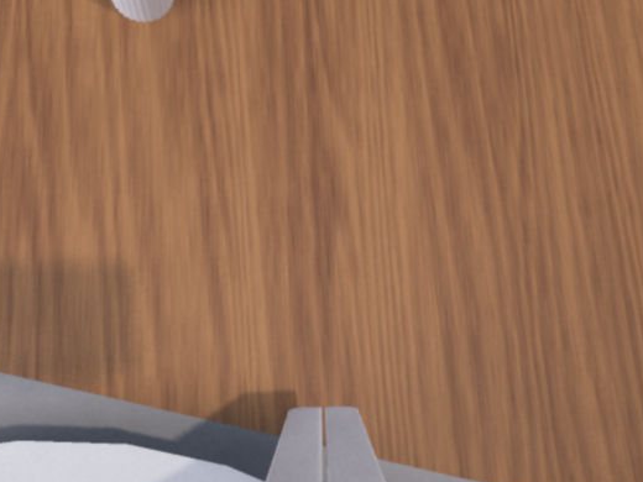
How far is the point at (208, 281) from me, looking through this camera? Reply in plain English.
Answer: Along the camera's viewing axis, the point at (208, 281) is 14.8 cm out.
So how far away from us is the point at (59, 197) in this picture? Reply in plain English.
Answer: From the viewpoint of this photo, the point at (59, 197) is 14.6 cm away.
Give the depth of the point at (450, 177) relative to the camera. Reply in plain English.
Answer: The distance between the lens and the point at (450, 177) is 16.7 cm.
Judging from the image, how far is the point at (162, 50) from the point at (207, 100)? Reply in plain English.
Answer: The distance from the point at (162, 50) to the point at (207, 100) is 2.0 cm.
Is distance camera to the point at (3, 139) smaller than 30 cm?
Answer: Yes
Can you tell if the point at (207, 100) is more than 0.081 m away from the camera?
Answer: Yes
